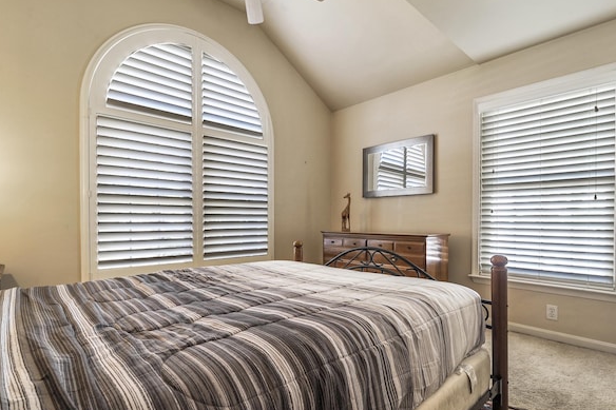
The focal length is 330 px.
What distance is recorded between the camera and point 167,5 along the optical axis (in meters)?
3.20

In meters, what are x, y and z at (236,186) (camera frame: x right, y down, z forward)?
(-0.76, -0.20, 3.61)

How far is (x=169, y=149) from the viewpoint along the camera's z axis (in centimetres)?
316

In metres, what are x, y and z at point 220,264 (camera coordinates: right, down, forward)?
(-0.90, 0.61, 3.47)

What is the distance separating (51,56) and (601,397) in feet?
14.4

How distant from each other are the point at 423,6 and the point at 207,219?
103 inches

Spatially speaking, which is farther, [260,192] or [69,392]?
[260,192]

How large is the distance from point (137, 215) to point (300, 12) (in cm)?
262

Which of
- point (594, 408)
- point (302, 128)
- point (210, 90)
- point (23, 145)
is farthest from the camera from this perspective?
point (302, 128)

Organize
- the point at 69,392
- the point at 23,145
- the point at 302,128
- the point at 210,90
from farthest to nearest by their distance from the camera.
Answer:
the point at 302,128 > the point at 210,90 > the point at 23,145 > the point at 69,392

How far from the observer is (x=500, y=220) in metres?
3.10

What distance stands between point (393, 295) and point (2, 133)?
2.92 meters

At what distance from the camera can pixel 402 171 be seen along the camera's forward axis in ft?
12.5

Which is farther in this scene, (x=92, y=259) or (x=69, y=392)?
(x=92, y=259)

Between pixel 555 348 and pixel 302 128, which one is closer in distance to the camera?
pixel 555 348

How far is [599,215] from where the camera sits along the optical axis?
8.45ft

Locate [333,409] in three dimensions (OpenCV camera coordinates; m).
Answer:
(0.06, 0.50, 0.81)

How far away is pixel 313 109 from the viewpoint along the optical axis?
14.6 ft

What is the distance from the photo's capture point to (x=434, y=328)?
3.88 ft

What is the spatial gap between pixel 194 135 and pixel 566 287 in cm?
356

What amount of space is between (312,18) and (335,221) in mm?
2430

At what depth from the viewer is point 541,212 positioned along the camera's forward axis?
286cm

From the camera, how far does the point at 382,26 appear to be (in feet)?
10.9
